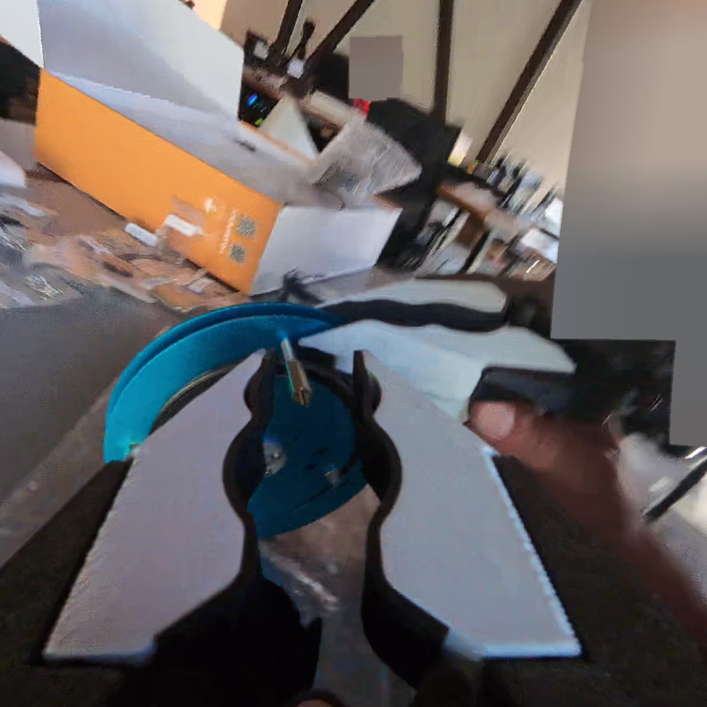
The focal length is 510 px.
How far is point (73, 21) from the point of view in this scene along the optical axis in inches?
27.24

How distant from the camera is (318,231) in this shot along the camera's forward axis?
0.518 m

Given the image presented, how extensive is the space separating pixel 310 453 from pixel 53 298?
0.232 meters

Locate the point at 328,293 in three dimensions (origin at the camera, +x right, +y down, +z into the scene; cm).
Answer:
(-2.5, -5.3, 49.1)

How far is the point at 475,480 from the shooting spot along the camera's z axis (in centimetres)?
8.8

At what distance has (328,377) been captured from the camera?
0.189m

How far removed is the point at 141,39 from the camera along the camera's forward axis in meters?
0.819

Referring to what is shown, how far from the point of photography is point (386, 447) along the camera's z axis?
9.9cm

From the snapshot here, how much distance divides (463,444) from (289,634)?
0.151m

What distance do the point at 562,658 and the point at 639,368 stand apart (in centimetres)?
16.0

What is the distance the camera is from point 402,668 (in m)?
0.072

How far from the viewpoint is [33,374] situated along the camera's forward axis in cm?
26.3

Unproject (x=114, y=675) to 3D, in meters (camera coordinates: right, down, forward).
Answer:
(-0.028, 0.038, 0.055)

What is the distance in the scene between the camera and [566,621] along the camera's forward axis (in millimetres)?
65

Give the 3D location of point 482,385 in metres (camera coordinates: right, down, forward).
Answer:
(0.044, 0.013, 0.180)
